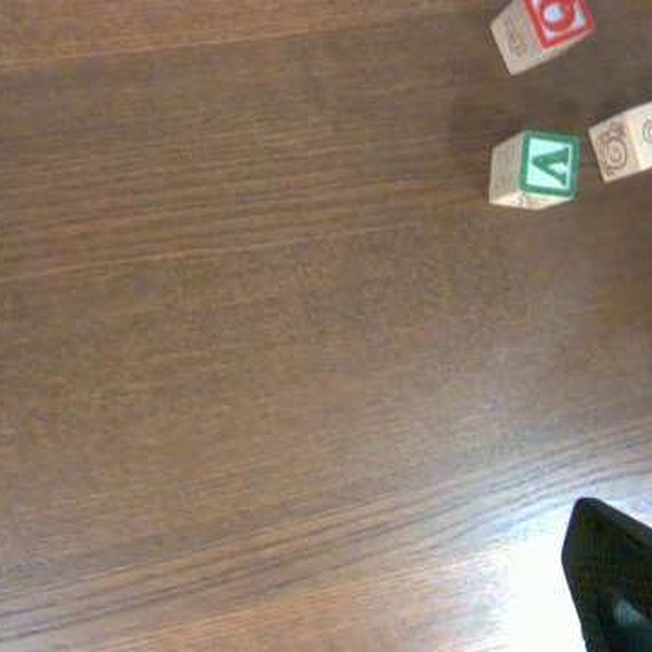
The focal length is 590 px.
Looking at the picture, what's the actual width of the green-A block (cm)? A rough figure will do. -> 3
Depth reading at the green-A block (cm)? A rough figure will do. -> 28
